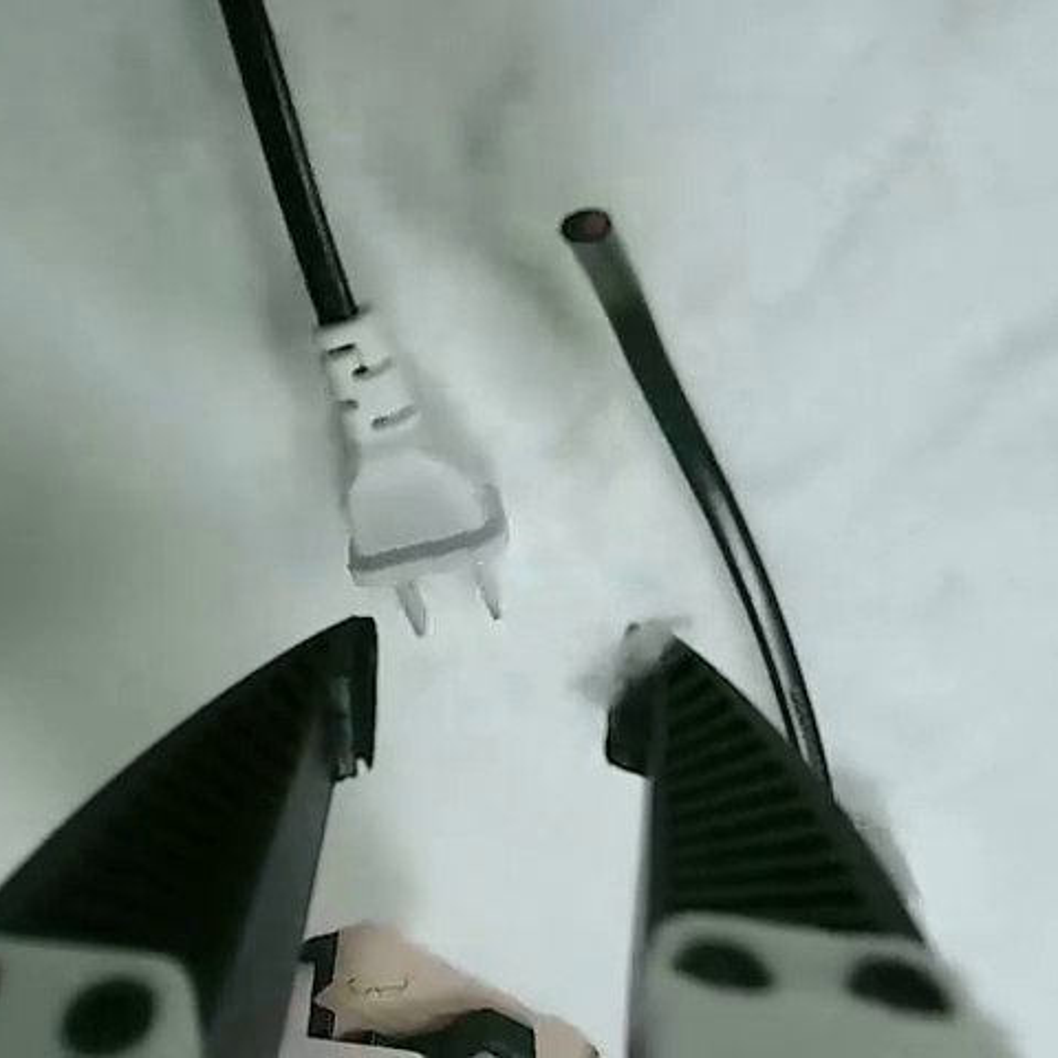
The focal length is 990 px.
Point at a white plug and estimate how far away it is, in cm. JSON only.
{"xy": [424, 516], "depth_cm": 15.1}
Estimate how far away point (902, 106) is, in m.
0.119
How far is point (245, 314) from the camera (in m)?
0.136
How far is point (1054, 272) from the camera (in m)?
0.129
